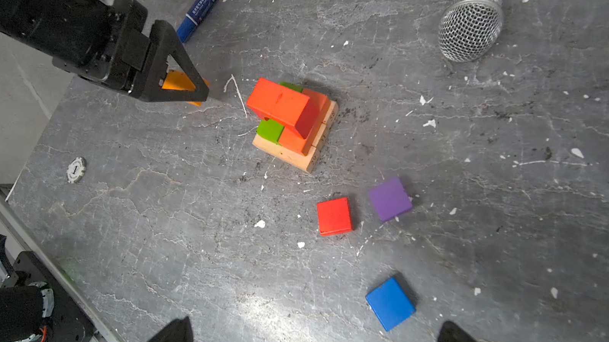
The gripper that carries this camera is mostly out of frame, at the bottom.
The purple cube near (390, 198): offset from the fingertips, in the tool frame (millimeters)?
The gripper should go 71 mm to the right, 25 mm down and 137 mm forward.
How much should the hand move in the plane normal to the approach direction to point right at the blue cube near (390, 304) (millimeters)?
In the gripper's frame, pointing the fingers straight at the blue cube near (390, 304) calls for a shift of 65 mm to the right and 88 mm down.
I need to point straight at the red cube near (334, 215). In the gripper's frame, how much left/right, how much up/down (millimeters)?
To center the red cube near (334, 215) on the tool axis, the gripper moves 22 mm to the right and 45 mm down.
